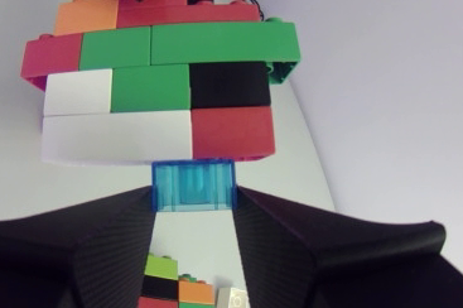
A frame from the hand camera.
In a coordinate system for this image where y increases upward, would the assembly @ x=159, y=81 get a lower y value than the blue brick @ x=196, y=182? no
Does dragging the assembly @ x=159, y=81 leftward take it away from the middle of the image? yes
